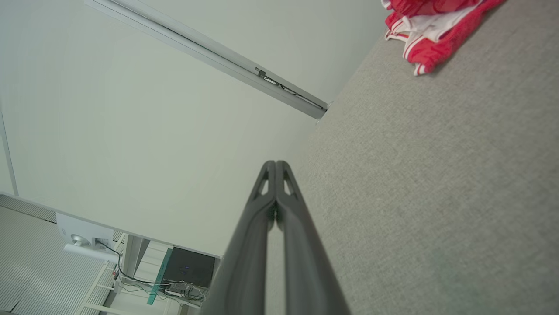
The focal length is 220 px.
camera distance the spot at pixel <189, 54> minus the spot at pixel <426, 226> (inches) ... 18
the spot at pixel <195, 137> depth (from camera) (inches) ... 30
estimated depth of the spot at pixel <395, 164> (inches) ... 8
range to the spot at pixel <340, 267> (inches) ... 8
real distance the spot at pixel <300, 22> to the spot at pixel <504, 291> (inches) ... 25
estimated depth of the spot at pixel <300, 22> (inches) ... 23
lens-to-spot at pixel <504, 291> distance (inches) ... 4
